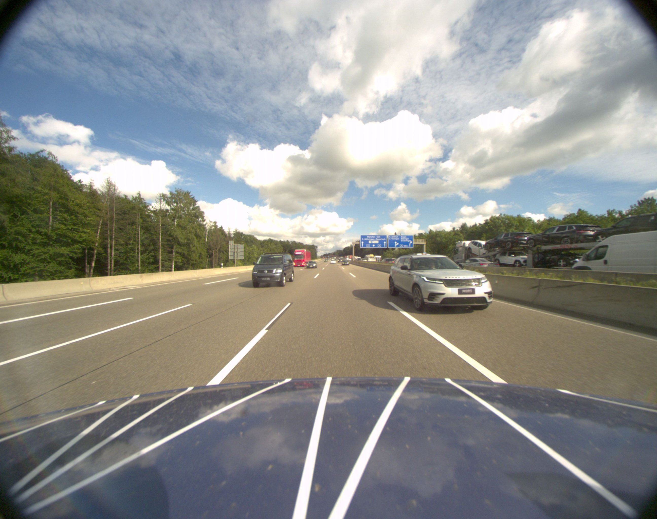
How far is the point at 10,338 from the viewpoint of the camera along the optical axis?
5436 mm

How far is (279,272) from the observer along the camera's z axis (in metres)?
13.5

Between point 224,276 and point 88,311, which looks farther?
point 224,276

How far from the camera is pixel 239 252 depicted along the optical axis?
39.8 m

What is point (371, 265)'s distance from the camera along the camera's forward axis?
124 feet

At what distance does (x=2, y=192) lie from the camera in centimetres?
2655

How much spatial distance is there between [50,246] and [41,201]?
6.55m

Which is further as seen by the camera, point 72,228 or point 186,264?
point 186,264

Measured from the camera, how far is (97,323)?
22.0 feet

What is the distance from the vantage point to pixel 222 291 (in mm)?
13127

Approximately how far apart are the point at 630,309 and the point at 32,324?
15.3 m

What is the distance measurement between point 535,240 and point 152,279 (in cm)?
3114

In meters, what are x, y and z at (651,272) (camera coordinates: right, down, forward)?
(12.91, 0.43, 9.26)

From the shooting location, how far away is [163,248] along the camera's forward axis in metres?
55.9

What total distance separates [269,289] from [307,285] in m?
2.58

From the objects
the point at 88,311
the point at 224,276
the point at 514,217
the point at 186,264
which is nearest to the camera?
the point at 88,311

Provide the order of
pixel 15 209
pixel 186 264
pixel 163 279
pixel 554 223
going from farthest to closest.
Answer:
pixel 554 223 → pixel 186 264 → pixel 15 209 → pixel 163 279

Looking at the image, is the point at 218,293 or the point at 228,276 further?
the point at 228,276

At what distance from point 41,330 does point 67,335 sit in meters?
1.29

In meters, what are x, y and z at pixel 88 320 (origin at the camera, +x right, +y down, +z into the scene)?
(-7.39, 1.78, 7.06)

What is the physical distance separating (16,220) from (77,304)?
36752 millimetres

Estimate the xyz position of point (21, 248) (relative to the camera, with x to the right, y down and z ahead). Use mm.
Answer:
(-39419, -1729, 29474)

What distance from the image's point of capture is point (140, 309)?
863 centimetres
